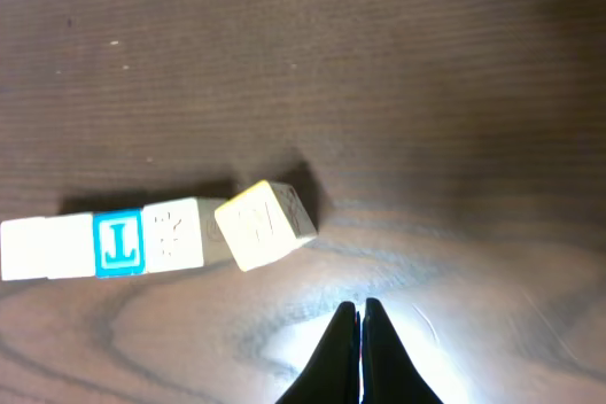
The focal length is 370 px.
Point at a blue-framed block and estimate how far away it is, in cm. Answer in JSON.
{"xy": [118, 225], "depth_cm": 17.7}
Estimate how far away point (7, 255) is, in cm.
19.2
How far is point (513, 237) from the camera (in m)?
0.167
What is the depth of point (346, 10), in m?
0.188
